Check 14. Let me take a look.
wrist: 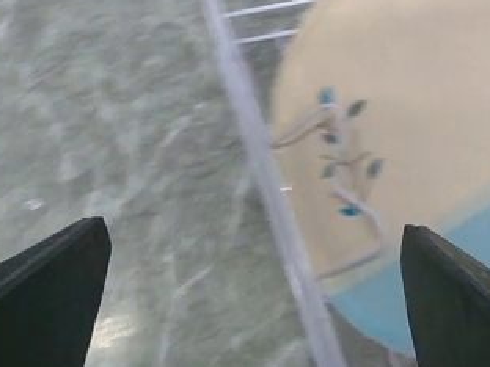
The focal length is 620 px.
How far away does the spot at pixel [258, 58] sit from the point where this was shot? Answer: 42.1 centimetres
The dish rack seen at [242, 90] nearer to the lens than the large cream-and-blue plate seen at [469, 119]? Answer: No
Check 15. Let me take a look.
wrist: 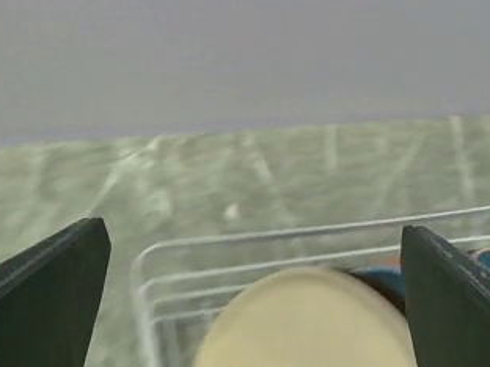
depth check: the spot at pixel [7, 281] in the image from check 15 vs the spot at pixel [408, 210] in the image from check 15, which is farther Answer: The spot at pixel [408, 210] in the image from check 15
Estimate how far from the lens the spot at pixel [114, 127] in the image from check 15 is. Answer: 56.4 centimetres
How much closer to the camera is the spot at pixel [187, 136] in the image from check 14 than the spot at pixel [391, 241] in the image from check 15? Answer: 16.9 centimetres
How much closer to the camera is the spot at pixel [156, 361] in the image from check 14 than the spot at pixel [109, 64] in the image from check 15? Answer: 13.8 centimetres
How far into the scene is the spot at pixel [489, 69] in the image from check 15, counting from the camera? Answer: 61.3 centimetres
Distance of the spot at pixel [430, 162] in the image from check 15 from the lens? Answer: 62.7 centimetres
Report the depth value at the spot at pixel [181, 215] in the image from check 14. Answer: 38.3 centimetres
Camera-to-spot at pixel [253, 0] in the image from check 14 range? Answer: 43.3 centimetres
